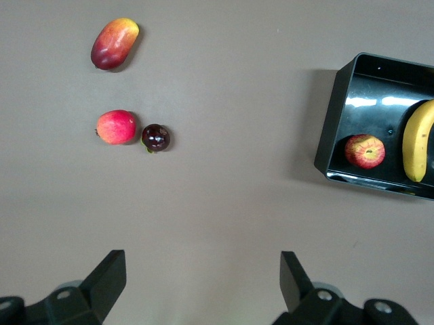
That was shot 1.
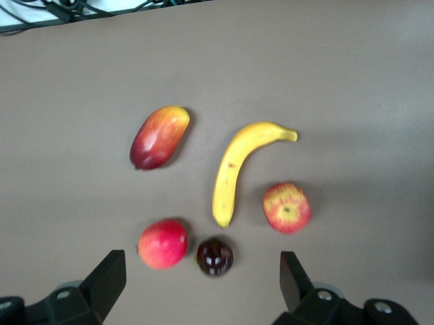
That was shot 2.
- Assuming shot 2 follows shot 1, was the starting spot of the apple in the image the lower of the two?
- no
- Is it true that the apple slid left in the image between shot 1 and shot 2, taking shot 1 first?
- yes
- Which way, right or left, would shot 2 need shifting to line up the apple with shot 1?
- right
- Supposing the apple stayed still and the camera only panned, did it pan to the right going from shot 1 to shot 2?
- yes
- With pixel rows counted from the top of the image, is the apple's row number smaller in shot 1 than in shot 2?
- yes
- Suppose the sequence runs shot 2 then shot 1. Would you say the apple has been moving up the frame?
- yes
